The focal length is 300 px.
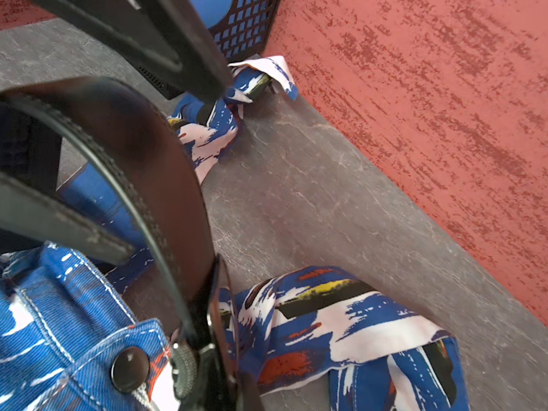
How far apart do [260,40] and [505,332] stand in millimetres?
596

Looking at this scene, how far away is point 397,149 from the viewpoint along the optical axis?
55.6 cm

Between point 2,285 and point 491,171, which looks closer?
point 2,285

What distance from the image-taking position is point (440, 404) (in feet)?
1.19

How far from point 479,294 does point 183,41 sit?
555 millimetres

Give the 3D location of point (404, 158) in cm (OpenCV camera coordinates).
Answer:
(20.9, -7.2, 55.6)

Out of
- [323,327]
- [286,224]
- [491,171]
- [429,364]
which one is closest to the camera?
[323,327]

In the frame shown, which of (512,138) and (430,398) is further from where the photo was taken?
(512,138)

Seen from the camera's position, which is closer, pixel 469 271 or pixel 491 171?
pixel 491 171

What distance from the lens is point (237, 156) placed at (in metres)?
0.48

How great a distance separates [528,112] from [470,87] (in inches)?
2.73

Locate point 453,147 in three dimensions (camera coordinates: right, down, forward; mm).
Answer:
(254, -77, 500)

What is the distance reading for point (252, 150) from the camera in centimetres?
49.6

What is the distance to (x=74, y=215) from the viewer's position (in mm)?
69

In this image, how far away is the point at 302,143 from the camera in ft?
1.79

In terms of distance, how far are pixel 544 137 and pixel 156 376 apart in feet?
1.65

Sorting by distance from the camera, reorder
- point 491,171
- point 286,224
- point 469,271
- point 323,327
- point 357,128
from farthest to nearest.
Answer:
point 357,128 > point 469,271 > point 491,171 > point 286,224 > point 323,327

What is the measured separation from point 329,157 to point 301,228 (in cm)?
15.2

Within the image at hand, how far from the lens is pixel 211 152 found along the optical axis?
1.476 feet

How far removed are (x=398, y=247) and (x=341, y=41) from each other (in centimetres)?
32.6

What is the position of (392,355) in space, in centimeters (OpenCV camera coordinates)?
(13.3, 16.3, 37.1)

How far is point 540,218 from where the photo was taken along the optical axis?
0.47 metres

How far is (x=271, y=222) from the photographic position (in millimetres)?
440
